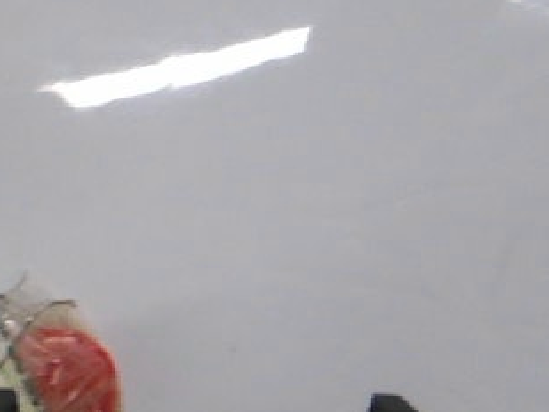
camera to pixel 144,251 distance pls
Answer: 19.8 cm.
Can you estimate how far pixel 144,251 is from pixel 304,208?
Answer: 3.9 cm.
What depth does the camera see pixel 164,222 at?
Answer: 19.8 cm.
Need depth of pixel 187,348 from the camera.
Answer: 20.3 cm.
